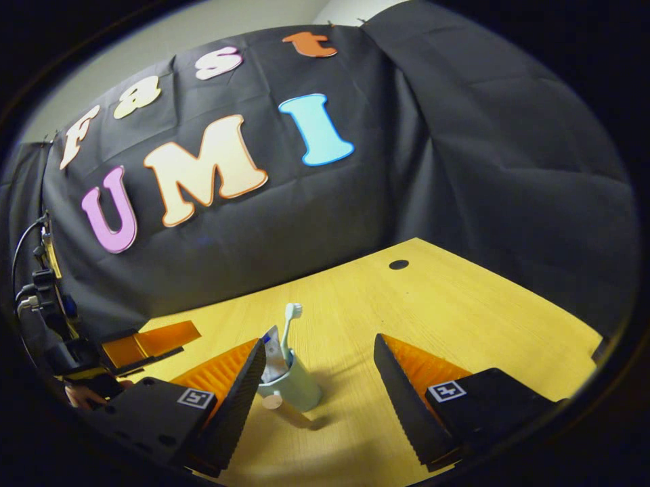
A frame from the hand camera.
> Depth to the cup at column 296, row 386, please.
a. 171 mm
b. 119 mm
a. 171 mm
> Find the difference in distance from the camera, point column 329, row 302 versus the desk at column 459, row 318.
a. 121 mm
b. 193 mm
b. 193 mm
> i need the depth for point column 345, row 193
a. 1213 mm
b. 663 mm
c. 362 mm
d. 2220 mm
b. 663 mm
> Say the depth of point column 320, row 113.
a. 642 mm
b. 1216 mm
a. 642 mm
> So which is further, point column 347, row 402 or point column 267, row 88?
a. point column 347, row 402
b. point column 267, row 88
b. point column 267, row 88
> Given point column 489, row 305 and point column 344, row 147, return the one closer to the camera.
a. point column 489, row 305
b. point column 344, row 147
a. point column 489, row 305
